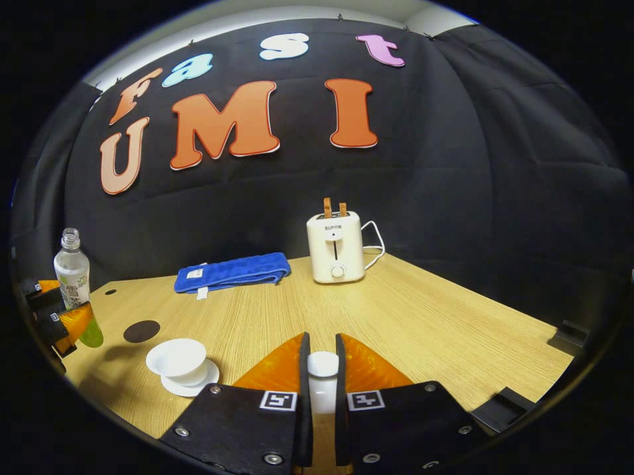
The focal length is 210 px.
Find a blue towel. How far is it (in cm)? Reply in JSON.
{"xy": [260, 269], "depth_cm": 61.3}
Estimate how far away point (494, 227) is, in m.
0.597
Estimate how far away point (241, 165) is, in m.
0.621
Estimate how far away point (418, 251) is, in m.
0.745
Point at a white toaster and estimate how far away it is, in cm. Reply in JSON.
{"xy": [334, 232], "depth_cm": 47.2}
